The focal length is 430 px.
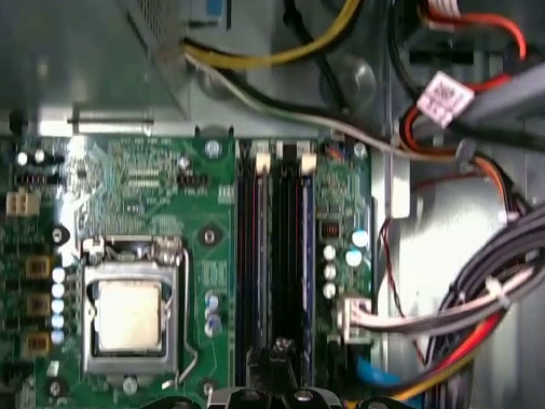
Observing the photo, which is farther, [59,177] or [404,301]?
[404,301]

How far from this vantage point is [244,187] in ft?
0.685

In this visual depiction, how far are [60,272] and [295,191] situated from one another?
11.8 centimetres

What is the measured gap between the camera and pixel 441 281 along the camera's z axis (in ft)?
0.780

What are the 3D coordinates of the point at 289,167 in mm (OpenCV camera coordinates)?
(8, -17, 201)

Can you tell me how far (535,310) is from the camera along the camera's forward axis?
243mm

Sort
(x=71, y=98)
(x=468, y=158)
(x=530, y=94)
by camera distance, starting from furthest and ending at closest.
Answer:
1. (x=468, y=158)
2. (x=71, y=98)
3. (x=530, y=94)

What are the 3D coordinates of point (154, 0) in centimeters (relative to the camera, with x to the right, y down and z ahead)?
(-3.6, -6.3, 12.8)

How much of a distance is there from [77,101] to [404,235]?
6.89 inches

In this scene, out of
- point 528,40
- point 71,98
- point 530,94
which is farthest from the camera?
point 528,40

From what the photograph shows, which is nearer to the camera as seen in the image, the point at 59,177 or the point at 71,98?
the point at 71,98

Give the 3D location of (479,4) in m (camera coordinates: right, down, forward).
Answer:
(0.083, -0.080, 0.175)

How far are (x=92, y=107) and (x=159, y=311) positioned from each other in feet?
0.328

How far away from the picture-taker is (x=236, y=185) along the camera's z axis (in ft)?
0.692

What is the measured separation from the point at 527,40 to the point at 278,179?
139mm

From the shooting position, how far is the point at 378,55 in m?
0.229

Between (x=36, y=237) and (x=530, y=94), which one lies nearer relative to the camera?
(x=530, y=94)

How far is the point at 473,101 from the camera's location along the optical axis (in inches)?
5.79

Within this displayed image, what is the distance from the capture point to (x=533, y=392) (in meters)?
0.242

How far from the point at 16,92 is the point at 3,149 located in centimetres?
5.7

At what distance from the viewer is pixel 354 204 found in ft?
0.714

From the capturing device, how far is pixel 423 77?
0.742ft

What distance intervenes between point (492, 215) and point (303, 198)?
114 millimetres
